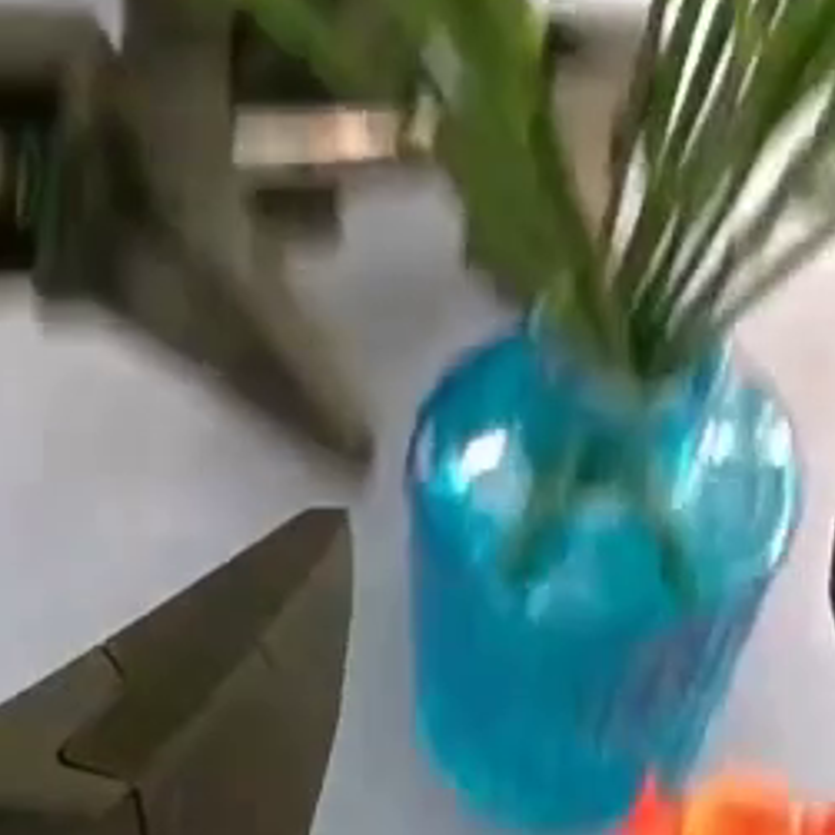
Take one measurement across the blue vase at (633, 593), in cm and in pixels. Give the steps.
Physical size ≈ 5.2 cm
Endpoints: (414, 553), (754, 615)
Size in pixels = √((754 - 414)² + (615 - 553)²) = 346 px
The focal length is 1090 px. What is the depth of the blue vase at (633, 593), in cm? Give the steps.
Depth = focal length × physical size / size in pixels = 1090 × 5.2 / 346 = 16.4 cm
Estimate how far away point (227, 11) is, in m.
0.219
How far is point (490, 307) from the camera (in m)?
0.313
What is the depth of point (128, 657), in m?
0.073
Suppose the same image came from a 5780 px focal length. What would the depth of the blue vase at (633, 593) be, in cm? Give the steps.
Depth = focal length × physical size / size in pixels = 5780 × 5.2 / 346 = 86.9 cm
